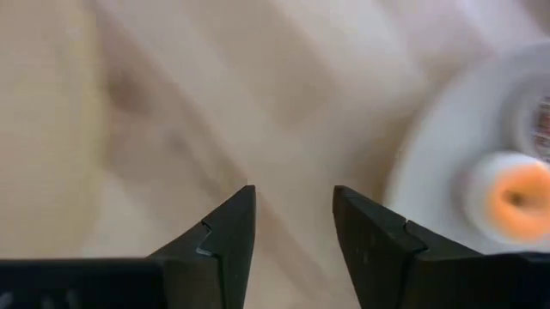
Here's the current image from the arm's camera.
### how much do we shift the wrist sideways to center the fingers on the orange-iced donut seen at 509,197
right 4.3 inches

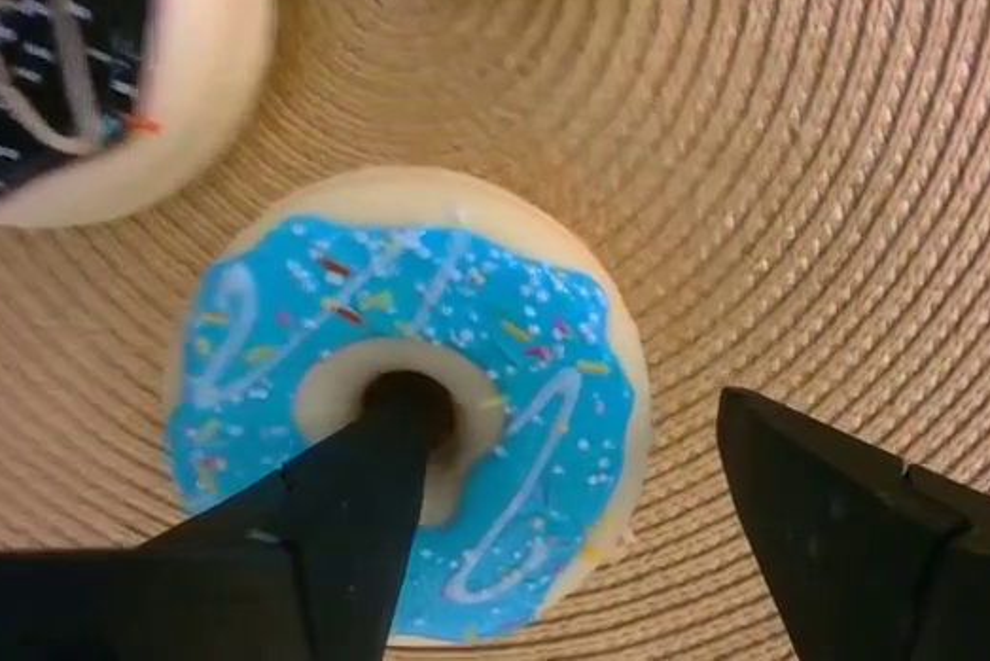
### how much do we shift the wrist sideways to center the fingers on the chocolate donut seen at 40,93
left 3.1 inches

